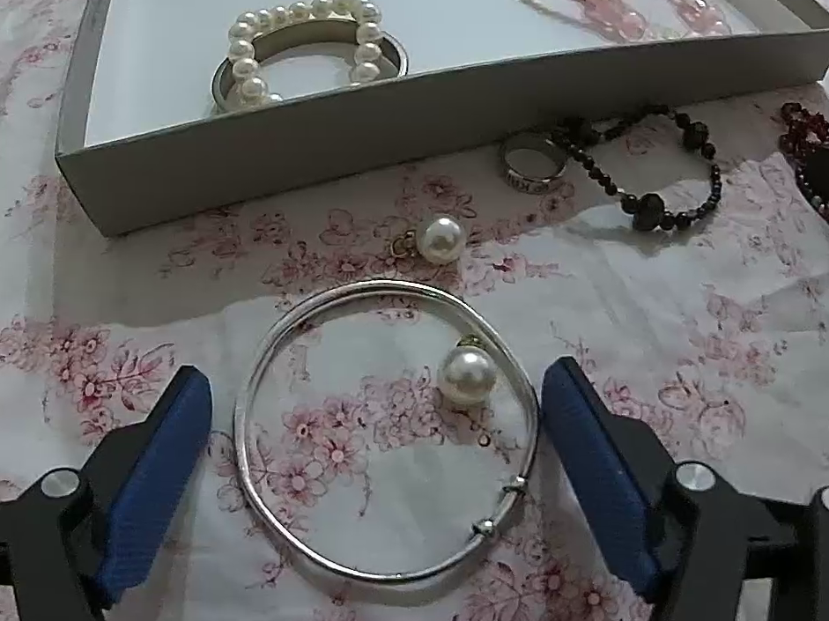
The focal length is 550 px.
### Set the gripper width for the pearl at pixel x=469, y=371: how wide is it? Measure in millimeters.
14 mm

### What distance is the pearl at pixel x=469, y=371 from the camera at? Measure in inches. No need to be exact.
5 in

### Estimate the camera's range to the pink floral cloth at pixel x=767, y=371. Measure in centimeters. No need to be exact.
12 cm

